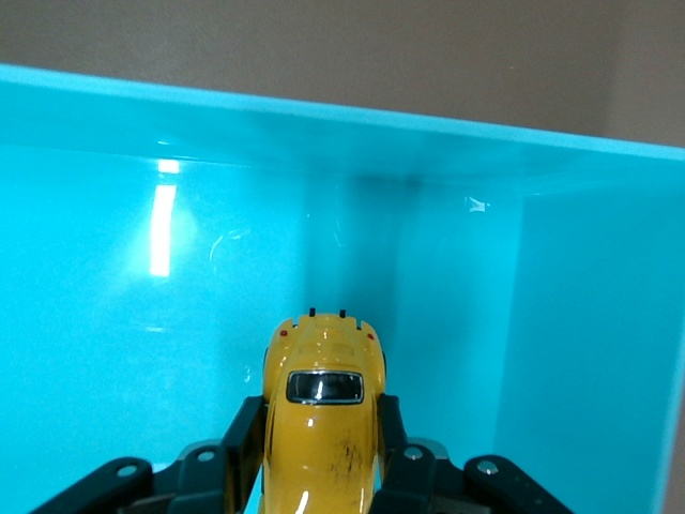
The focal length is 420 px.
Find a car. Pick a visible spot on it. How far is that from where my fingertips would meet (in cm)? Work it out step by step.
Where the fingertips would meet: pixel (319, 418), depth ≈ 16.4 cm
Car: pixel (322, 418), depth ≈ 13.6 cm
Forward = object depth - fingertip depth = 13.6 - 16.4 = -2.8 cm
Right of the fingertips ≈ 0.3 cm
Down from the fingertips ≈ -1.1 cm
Total distance = √(forward² + right² + down²) = √((-2.8)² + 0.3² + (-1.1)²) = 3.0 cm
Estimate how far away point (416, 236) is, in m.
0.235
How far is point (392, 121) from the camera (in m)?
0.125
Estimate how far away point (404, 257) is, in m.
0.235
